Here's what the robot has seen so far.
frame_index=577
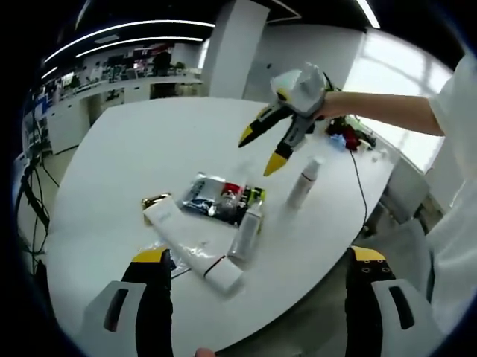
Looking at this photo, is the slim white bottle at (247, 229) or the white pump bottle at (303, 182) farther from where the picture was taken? the white pump bottle
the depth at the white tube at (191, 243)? 19.5 cm
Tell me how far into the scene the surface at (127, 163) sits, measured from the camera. 30.5 cm
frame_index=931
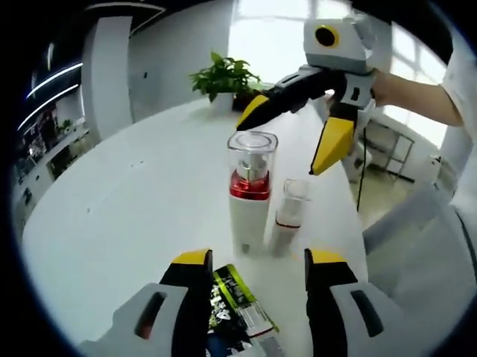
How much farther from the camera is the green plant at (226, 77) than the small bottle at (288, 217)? 55.5 cm
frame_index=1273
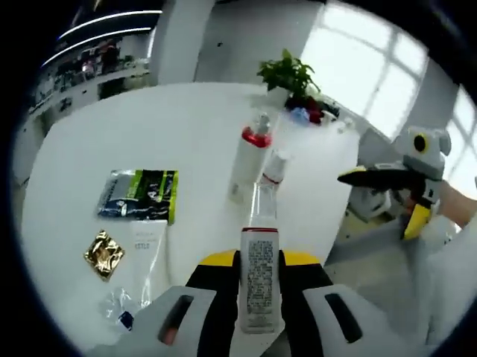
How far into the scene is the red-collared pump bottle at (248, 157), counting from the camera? 21.9 cm
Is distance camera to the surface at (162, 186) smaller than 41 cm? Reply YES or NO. YES
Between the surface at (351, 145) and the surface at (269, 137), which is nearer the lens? the surface at (269, 137)
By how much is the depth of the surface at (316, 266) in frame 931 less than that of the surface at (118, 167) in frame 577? 20.4 cm
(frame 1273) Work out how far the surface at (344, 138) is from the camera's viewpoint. 91.5 cm
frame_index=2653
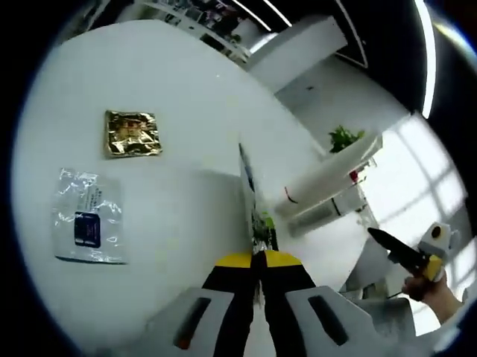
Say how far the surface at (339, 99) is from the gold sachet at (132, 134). 308.9 cm
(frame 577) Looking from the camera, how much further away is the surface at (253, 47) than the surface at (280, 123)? 120.1 cm
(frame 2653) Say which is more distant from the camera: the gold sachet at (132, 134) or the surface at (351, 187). the surface at (351, 187)
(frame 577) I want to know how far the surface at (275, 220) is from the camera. 30.1 cm
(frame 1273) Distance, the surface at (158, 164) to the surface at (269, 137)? 23.4 cm
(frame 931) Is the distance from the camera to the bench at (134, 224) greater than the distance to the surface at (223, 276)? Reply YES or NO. YES
